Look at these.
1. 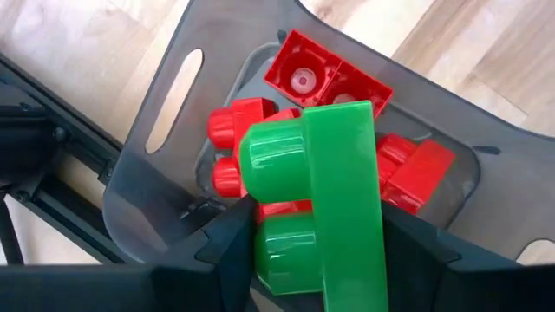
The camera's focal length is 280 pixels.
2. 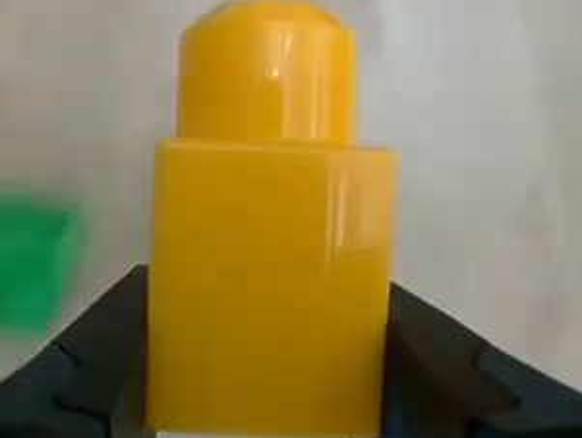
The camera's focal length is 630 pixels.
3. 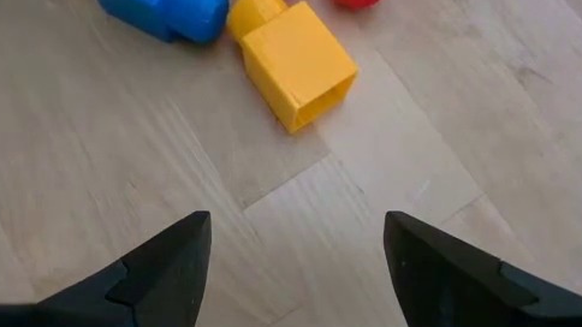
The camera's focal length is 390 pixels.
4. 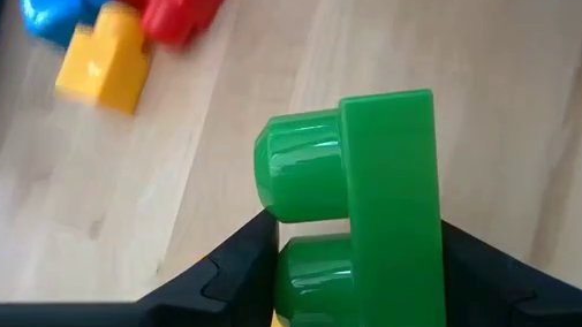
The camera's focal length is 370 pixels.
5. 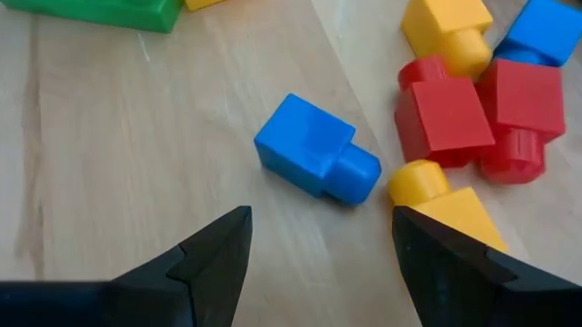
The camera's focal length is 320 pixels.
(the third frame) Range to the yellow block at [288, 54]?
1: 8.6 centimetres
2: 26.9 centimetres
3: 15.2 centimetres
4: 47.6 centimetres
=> 3
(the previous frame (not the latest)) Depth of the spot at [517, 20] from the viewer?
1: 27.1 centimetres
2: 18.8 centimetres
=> 2
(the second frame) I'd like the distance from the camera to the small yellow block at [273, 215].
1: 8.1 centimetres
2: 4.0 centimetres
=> 1
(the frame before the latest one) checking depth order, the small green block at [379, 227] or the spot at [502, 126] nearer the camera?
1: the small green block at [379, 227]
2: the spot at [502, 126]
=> 1
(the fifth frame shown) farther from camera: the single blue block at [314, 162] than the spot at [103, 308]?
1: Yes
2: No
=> 1
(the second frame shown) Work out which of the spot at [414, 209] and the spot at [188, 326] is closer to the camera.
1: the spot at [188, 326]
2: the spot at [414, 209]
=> 1
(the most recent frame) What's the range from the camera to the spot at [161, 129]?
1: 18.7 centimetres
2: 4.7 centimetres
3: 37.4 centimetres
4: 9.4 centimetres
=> 1
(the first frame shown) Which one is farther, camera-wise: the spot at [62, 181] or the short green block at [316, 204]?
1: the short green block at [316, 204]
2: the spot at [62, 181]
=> 2
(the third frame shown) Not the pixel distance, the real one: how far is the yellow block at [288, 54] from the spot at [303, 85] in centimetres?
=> 1.4 centimetres
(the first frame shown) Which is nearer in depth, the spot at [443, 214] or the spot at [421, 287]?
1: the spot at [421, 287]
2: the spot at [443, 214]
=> 1
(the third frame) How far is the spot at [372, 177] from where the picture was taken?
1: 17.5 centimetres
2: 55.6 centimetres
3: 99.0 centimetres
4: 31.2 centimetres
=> 1
